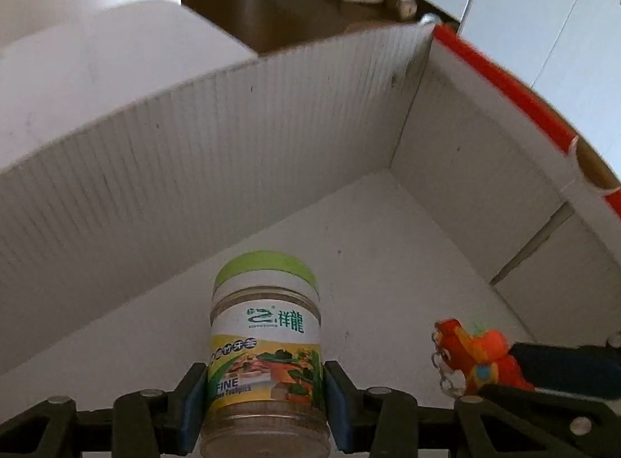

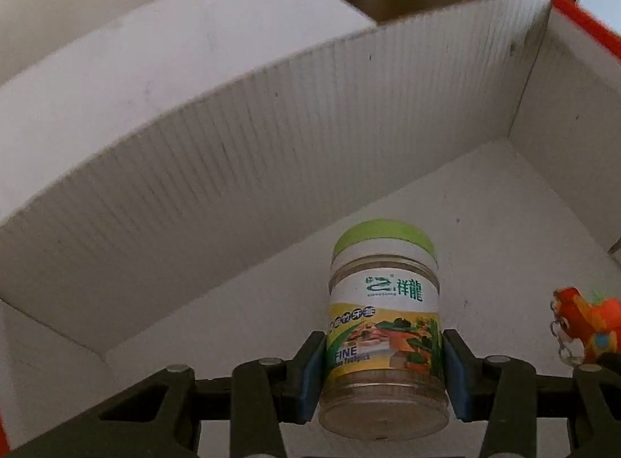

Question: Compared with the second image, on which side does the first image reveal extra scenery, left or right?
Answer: Right

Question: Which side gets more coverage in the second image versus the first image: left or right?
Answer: Left

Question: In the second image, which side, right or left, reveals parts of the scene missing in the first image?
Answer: Left

